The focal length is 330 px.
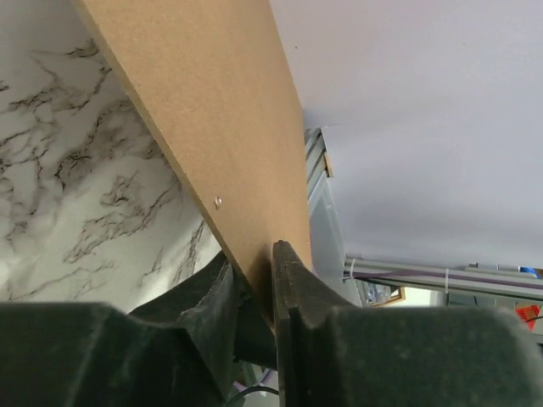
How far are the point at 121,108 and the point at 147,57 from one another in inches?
6.14

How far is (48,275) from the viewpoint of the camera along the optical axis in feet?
0.611

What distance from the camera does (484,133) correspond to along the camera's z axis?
1.372 feet

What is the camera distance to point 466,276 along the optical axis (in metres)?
0.562

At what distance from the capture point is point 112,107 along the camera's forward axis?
0.215m

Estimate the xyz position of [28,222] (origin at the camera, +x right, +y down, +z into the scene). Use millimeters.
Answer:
(-131, 8, 175)

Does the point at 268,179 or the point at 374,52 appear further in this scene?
the point at 374,52

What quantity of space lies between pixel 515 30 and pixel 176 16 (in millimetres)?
379

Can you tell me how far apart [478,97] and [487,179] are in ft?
0.408

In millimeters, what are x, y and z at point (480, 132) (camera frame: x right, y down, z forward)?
(264, -96, 419)

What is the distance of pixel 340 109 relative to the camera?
473mm

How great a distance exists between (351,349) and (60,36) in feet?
0.749

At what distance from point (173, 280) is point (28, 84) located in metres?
0.164

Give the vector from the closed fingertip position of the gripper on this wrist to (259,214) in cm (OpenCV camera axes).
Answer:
(0.0, -1.6, 0.1)

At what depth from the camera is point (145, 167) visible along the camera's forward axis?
24.0cm

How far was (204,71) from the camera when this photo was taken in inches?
4.91

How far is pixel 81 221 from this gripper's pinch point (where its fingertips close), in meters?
0.122

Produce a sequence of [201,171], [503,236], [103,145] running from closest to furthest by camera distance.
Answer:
[201,171] < [103,145] < [503,236]

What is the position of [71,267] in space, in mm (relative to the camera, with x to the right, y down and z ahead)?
(-121, 36, 197)

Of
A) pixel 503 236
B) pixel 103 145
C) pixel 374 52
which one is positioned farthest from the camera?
pixel 503 236

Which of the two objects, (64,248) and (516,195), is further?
(516,195)

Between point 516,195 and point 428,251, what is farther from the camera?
point 428,251

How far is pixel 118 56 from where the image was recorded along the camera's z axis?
0.073 m

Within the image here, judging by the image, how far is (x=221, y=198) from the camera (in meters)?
0.111

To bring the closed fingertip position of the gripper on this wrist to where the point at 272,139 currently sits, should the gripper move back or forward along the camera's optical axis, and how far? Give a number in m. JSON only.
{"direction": "forward", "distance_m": 0.071}

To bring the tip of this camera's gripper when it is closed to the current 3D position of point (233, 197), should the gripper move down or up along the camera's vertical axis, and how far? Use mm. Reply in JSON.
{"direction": "up", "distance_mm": 22}

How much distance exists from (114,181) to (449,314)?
8.83 inches
